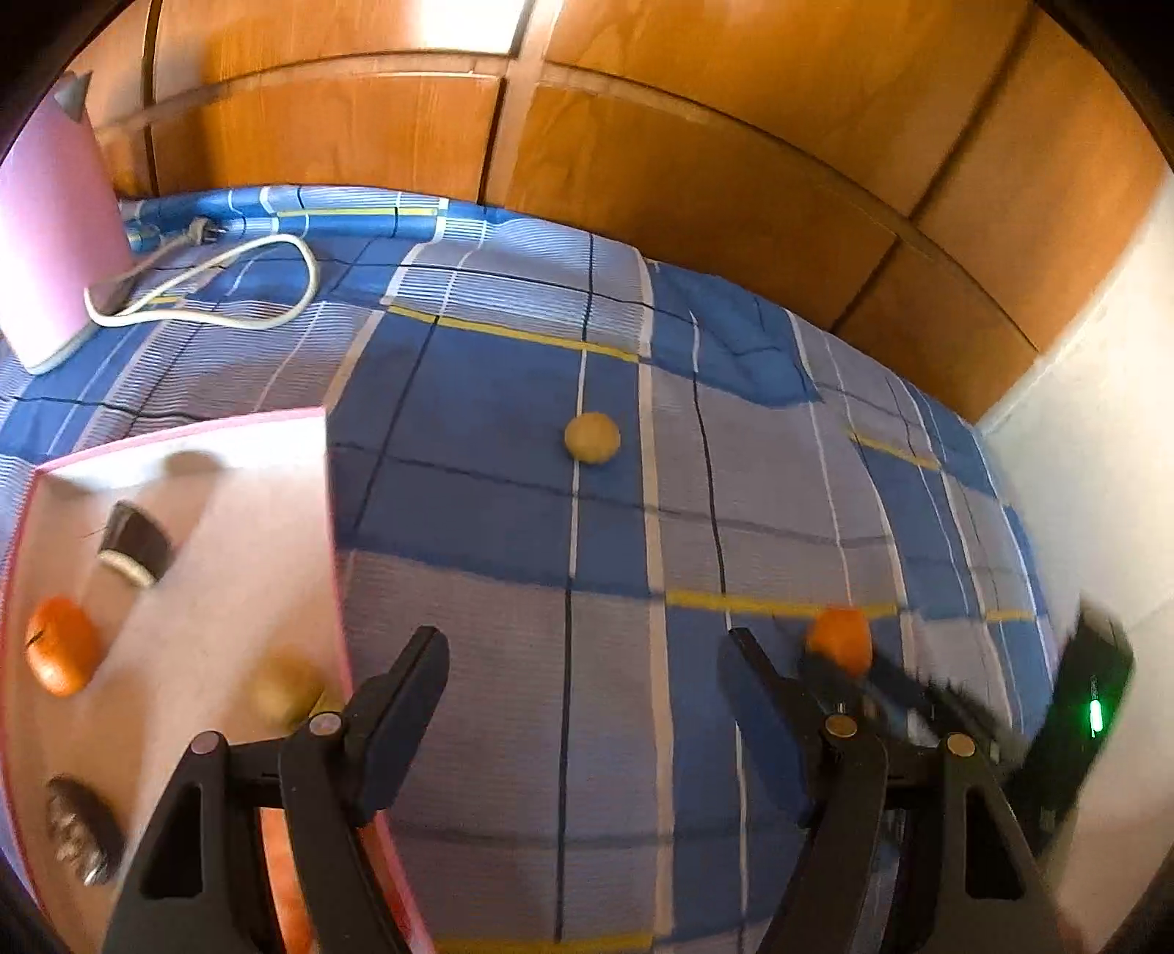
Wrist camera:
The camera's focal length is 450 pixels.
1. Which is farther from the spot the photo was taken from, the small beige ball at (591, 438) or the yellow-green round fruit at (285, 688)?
The small beige ball
